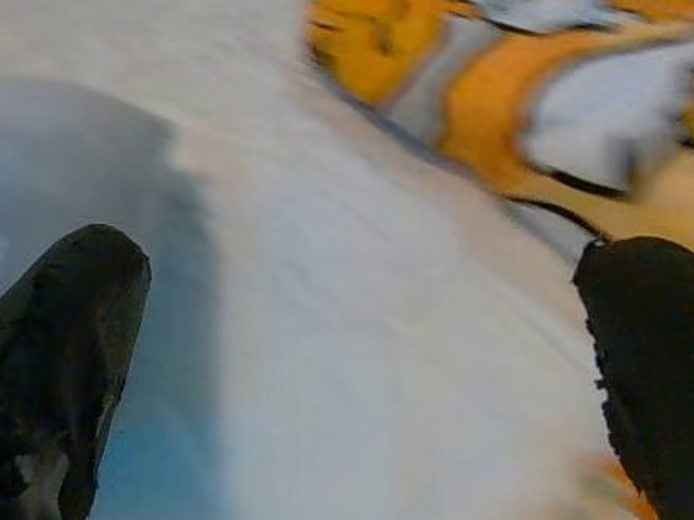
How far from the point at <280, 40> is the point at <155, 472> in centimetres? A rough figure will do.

42 centimetres.

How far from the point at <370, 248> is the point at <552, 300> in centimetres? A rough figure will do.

10 centimetres.

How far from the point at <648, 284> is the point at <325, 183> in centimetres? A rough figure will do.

34 centimetres.

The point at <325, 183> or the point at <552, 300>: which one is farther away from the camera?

The point at <325, 183>.

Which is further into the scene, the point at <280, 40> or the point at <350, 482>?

The point at <280, 40>.

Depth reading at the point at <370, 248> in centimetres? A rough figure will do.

37 centimetres.

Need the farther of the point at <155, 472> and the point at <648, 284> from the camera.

The point at <155, 472>.

